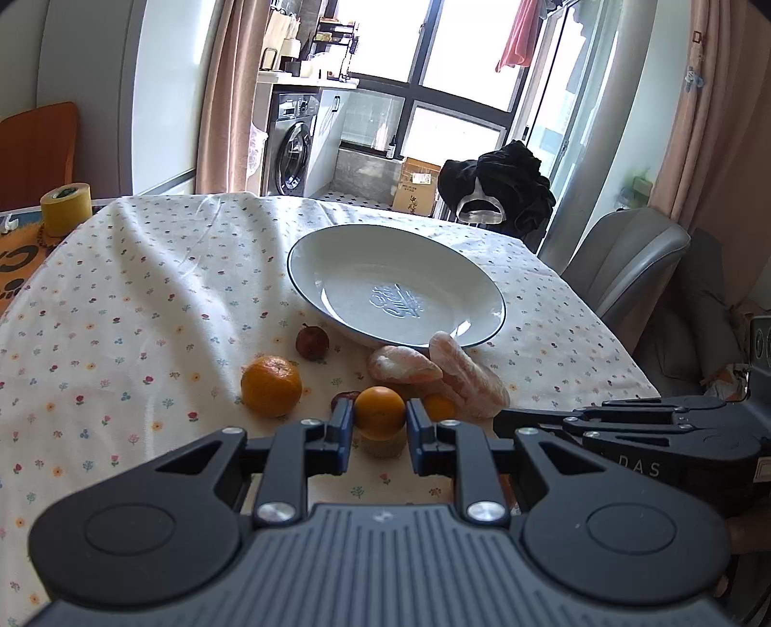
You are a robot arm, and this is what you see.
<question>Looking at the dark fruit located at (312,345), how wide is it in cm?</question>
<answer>2.6</answer>
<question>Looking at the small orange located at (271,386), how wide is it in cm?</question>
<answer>3.8</answer>
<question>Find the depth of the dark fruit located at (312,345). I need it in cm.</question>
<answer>26.4</answer>
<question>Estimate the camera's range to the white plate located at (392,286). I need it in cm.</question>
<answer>37.4</answer>
